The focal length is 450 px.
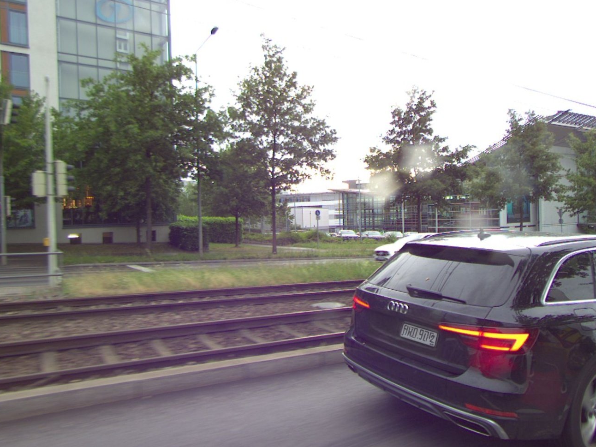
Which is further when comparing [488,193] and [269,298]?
[488,193]

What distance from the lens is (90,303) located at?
904cm

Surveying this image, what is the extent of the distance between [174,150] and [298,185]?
10475 millimetres

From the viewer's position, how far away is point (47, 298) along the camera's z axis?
8.77m

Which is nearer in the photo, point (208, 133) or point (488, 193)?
point (208, 133)

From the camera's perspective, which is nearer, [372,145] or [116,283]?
[116,283]

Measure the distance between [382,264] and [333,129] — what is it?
26.0m

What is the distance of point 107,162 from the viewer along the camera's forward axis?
70.3 feet

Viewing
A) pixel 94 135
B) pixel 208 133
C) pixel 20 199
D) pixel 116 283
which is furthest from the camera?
pixel 20 199

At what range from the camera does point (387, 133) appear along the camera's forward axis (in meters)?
33.7

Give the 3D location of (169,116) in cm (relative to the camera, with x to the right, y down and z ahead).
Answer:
(-655, -522, 2305)

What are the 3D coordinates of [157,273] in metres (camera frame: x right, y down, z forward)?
(-3.60, 1.22, 11.56)

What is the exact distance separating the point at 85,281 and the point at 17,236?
75.0 feet

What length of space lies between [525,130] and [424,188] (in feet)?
47.4

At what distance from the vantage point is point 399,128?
33.8 m

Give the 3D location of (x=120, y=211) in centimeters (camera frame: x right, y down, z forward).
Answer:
(-1309, -82, 3329)

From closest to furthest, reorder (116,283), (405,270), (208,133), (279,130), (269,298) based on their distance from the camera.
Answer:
(405,270) → (269,298) → (116,283) → (208,133) → (279,130)

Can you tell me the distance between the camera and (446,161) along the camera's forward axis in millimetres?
31984

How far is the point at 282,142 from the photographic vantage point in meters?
29.7

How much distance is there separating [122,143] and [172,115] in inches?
141

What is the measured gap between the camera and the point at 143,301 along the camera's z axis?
27.1 feet

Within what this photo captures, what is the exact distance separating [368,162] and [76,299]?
25.9 metres

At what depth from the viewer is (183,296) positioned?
9.94m
